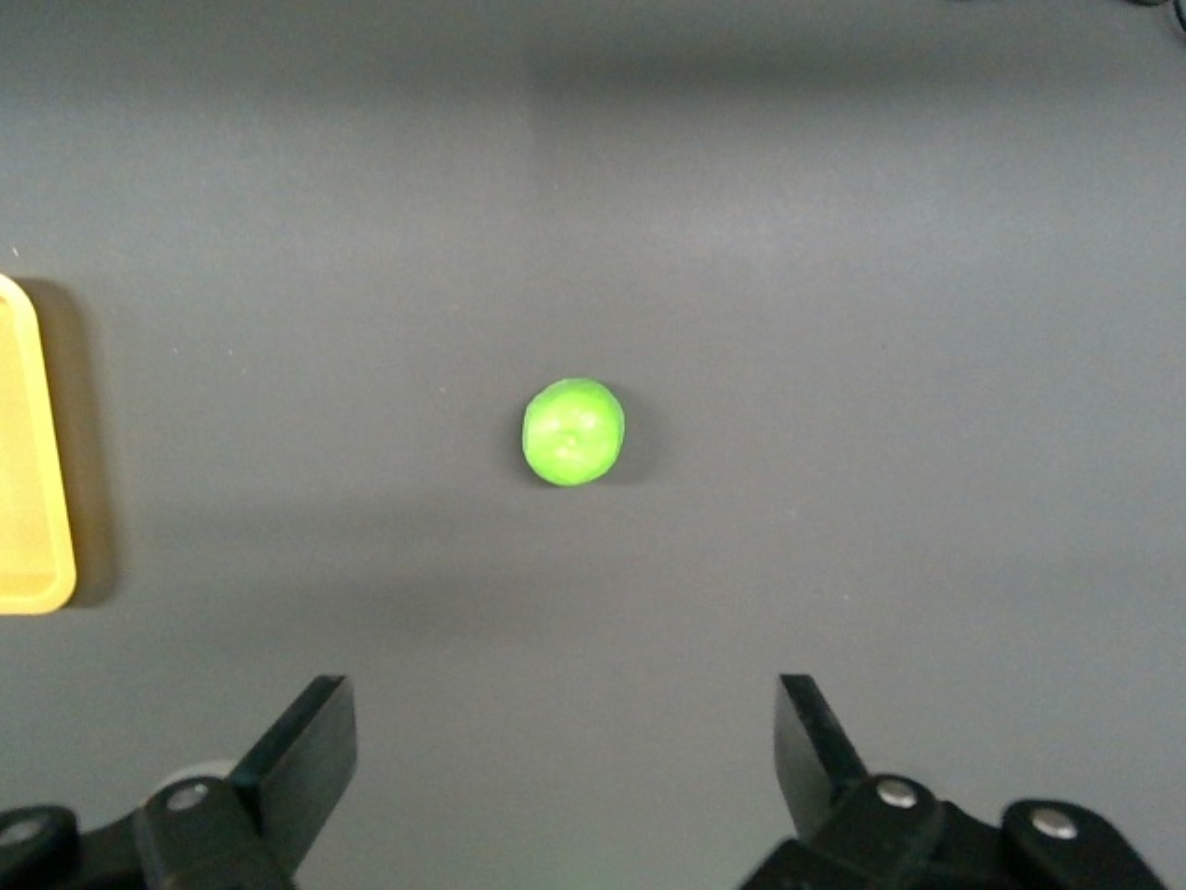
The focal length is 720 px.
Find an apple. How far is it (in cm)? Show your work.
Location: (573, 432)
Edges: (573, 379), (573, 486)
Apparent span = 486 - 379 = 107 px
Actual span ≈ 7.5 cm
Depth = focal length · actual span / apparent span = 720 · 7.5 / 107 = 50.5 cm
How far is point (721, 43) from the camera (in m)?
0.50
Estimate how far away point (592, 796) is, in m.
0.62
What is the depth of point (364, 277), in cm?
53.3
